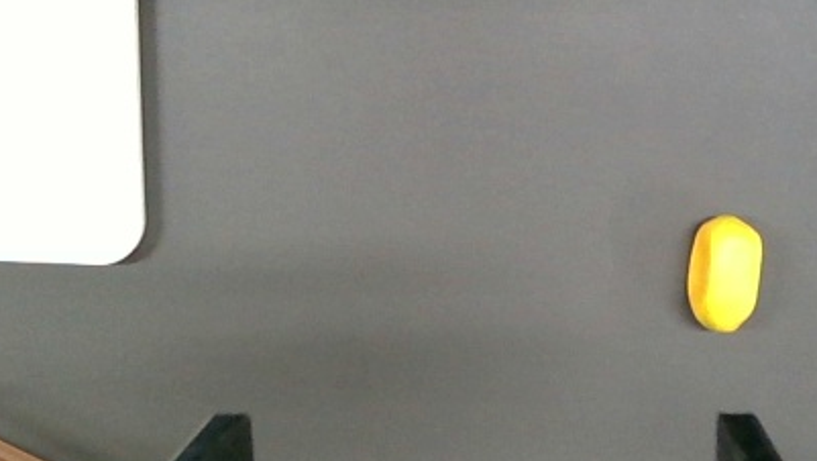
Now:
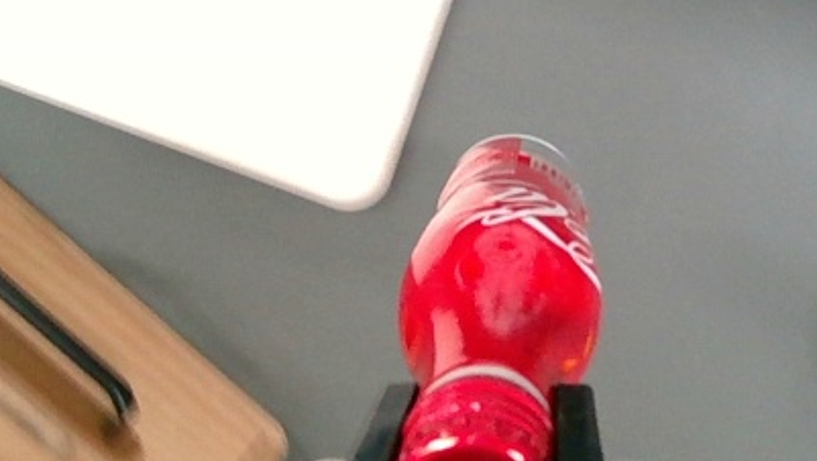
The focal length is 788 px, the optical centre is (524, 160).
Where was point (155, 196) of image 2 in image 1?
out of view
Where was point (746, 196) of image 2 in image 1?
[488, 127]
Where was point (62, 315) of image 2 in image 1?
out of view
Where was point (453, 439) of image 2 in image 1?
moved
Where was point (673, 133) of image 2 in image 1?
[395, 91]
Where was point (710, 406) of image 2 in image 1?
[538, 346]
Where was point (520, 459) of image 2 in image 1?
moved
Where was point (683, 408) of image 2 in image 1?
[514, 357]
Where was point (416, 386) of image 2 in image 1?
on the gripper
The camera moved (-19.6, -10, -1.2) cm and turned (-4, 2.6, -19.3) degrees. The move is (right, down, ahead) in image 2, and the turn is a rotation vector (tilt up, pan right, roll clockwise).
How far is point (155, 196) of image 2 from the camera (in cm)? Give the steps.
Match in image 1: out of view, so can't triangulate
Depth by eye ≈ 58.6 cm
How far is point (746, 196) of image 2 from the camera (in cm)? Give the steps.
Match in image 1: (488, 127)
Lens distortion: small
Corrected for the turn = (488, 127) rotated by (4, -2.6, 19.3) degrees = (475, 56)
Disparity in x = 475 - 746 = -271 px
Pixels from centre = 475 - 524 = -49 px
Depth = (focal length * move right - pixels from centre * move ahead) / disparity = (788 * (-19.6) - (-49) * (-1.2)) / (-271) = (-15444.8 - 58.8) / (-271) = -15503.6 / (-271) = 57.2 cm
